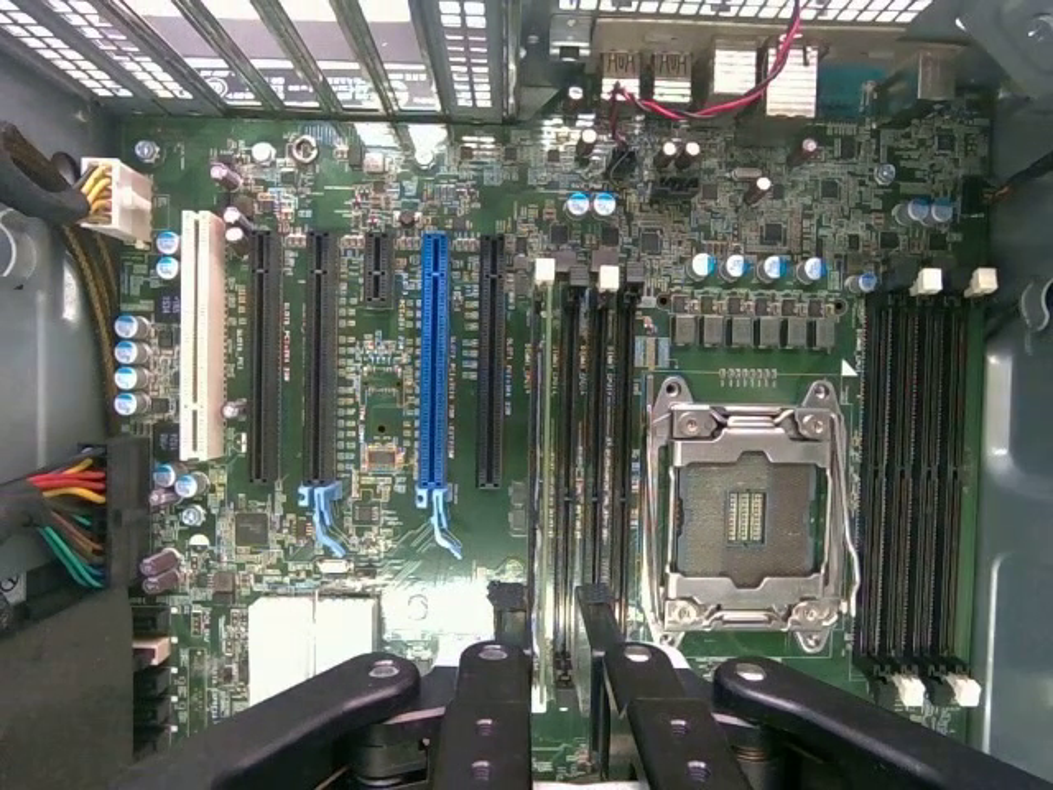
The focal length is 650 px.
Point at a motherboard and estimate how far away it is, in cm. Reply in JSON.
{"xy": [538, 361], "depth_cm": 23.9}
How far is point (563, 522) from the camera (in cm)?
24.0
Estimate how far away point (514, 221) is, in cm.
23.9
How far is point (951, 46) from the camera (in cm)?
21.3
